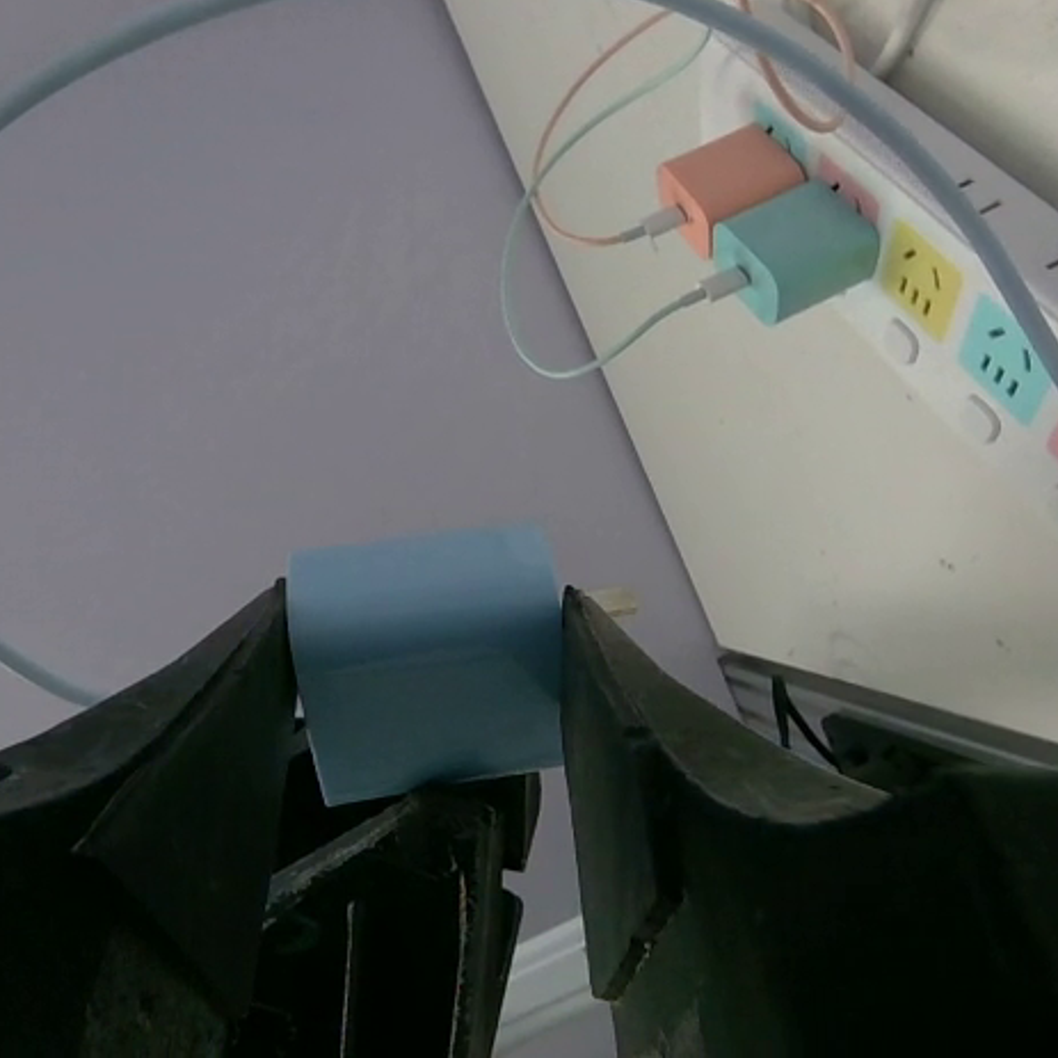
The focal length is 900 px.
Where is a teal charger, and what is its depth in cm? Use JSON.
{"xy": [800, 245], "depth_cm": 31.7}
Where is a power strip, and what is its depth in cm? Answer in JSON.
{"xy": [933, 316], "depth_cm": 30.5}
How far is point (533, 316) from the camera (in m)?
0.821
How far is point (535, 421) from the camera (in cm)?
81.4
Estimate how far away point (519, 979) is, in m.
0.503
